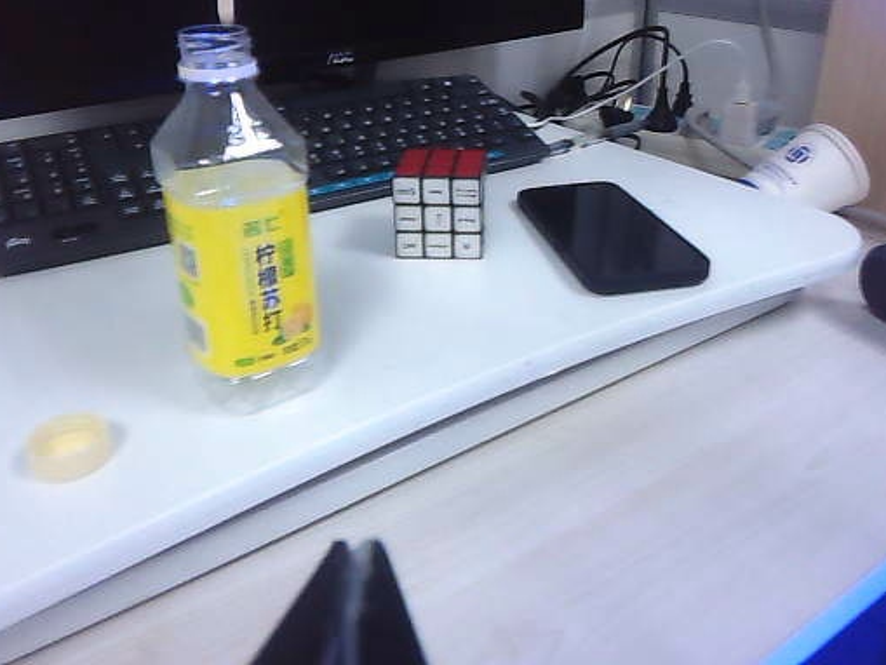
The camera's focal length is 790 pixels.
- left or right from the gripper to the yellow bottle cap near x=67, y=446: left
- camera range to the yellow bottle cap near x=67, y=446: 0.335 m
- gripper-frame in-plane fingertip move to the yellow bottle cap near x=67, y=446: left by 0.150 m, down by 0.156 m
